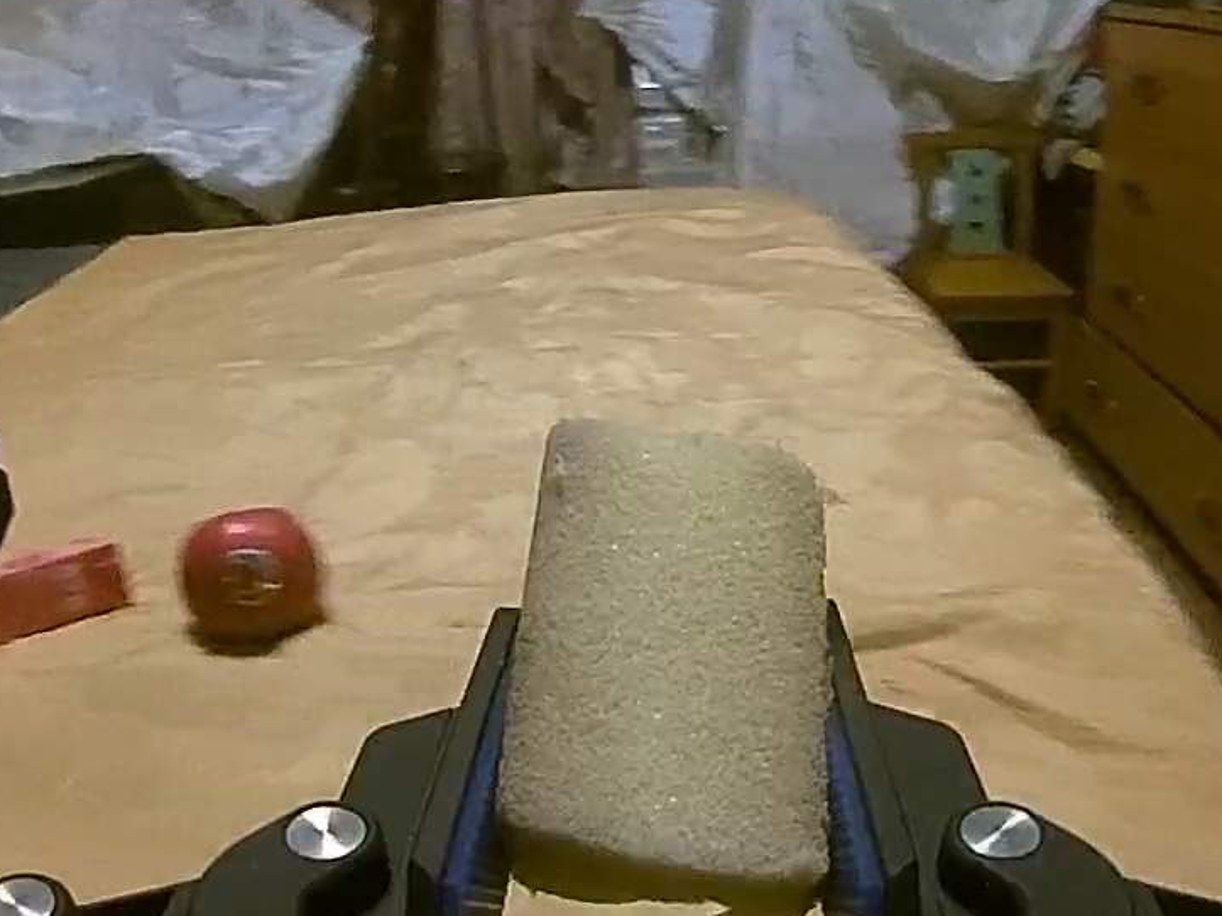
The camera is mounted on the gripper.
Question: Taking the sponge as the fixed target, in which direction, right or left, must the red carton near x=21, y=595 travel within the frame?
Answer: right

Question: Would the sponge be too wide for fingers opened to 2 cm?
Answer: yes

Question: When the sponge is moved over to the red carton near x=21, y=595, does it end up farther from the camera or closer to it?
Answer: farther

